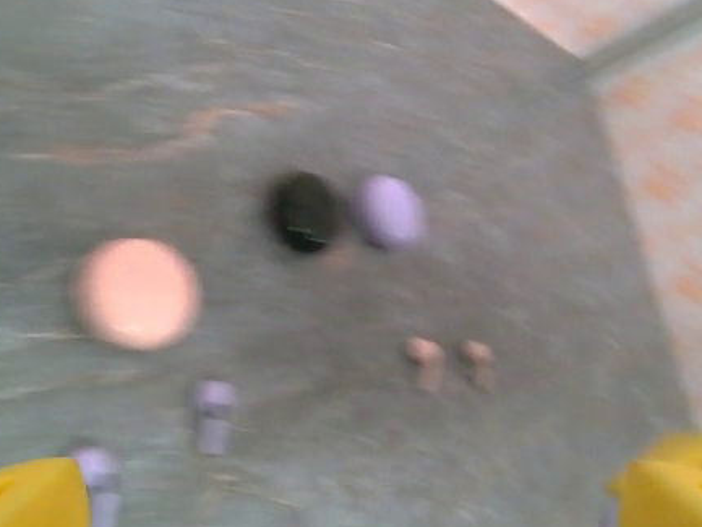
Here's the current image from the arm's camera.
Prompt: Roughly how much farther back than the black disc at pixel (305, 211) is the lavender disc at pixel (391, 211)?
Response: 5.8 cm

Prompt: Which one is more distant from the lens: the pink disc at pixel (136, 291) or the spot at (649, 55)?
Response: the spot at (649, 55)

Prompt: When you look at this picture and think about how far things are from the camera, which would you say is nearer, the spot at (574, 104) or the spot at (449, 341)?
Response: the spot at (449, 341)

